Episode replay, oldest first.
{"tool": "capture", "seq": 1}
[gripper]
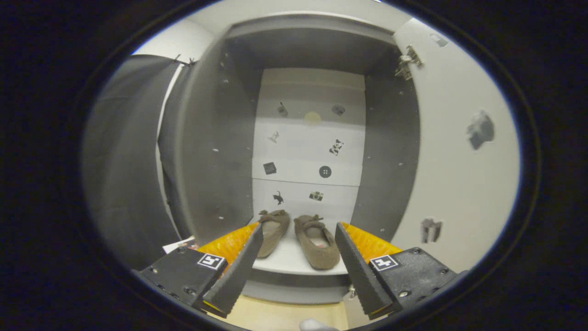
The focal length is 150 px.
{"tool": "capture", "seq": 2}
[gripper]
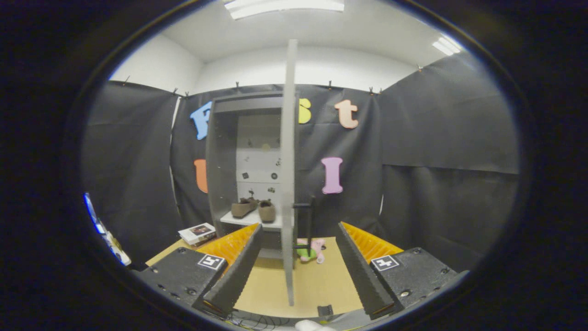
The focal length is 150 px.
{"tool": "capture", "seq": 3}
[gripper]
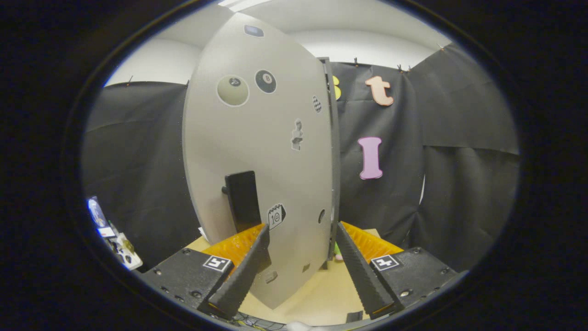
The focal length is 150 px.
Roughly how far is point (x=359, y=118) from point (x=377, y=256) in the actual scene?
95.5 centimetres
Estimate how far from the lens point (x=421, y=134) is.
74.2 centimetres
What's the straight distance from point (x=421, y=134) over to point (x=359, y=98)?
54.1 centimetres
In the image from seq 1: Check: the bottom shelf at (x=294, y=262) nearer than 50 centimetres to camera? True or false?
true
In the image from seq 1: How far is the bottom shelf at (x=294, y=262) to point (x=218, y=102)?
40.4 centimetres
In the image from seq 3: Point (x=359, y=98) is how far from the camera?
83.8 centimetres
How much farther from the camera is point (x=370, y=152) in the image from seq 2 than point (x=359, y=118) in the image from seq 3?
20.2 centimetres
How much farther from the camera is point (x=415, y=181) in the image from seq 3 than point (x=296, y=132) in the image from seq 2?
25.0 centimetres
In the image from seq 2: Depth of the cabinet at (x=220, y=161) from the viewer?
65.4 centimetres
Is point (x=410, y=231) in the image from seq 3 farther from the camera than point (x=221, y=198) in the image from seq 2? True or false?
true
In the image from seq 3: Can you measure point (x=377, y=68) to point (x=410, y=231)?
150.4 centimetres
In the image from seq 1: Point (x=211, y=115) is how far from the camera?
21.3 centimetres
